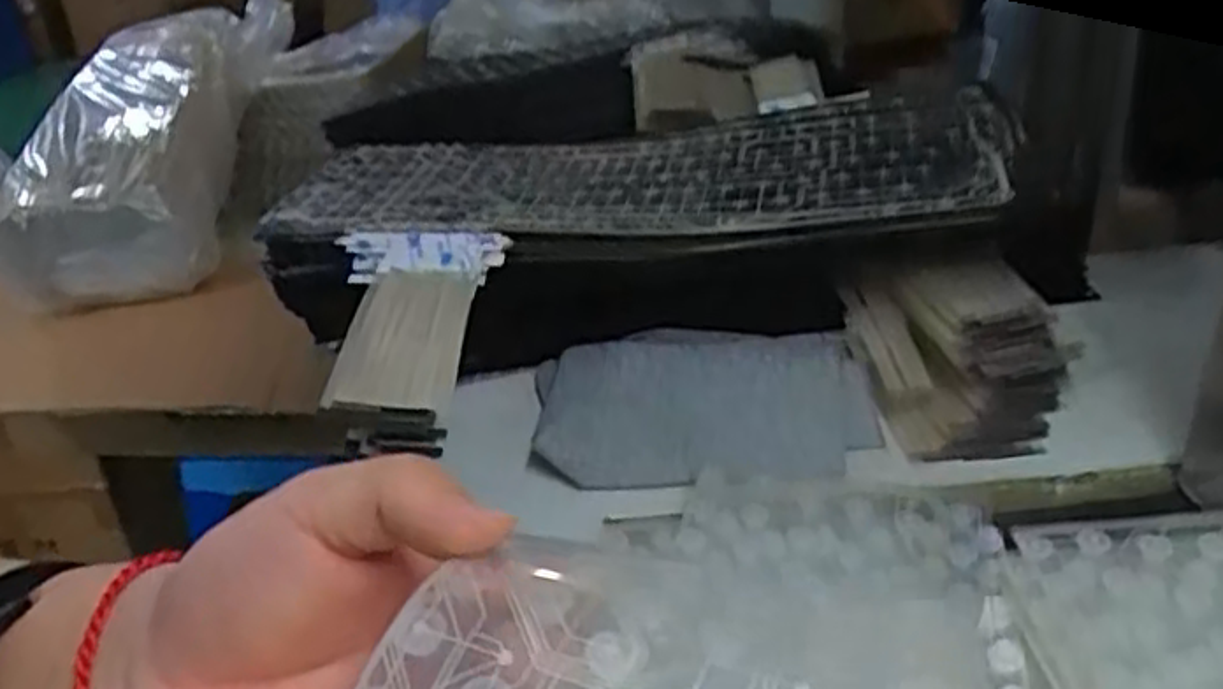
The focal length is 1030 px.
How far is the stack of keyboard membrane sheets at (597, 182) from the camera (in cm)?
52.9
